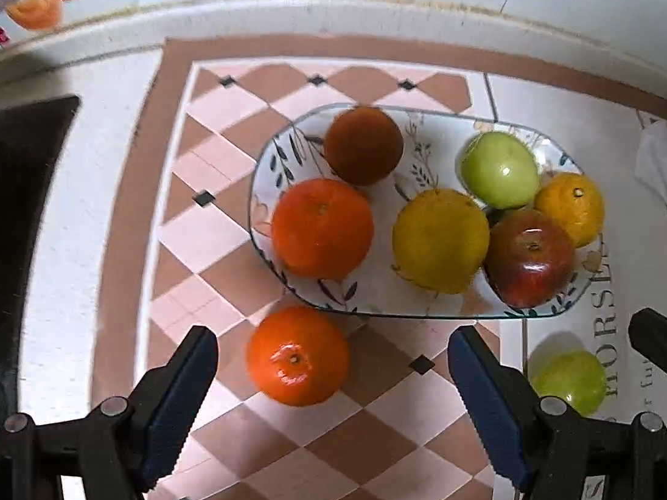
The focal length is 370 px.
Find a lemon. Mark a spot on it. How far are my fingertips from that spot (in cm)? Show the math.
Where the fingertips would meet: at (329, 326), depth ≈ 13.1 cm
Lemon: at (441, 232), depth ≈ 20.8 cm
Ahead = object depth − fingertip depth = 20.8 − 13.1 = 7.7 cm
Right of the fingertips ≈ 6.4 cm
Down from the fingertips ≈ -3.3 cm
Total distance = √(ahead² + right² + down²) = √(7.7² + 6.4² + (-3.3)²) = 10.5 cm
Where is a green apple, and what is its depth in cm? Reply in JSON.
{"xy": [498, 170], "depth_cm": 23.1}
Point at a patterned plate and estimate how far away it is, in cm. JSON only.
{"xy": [292, 156], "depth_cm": 27.4}
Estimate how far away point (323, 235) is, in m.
0.213
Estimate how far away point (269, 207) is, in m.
0.257
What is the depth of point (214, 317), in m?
0.252
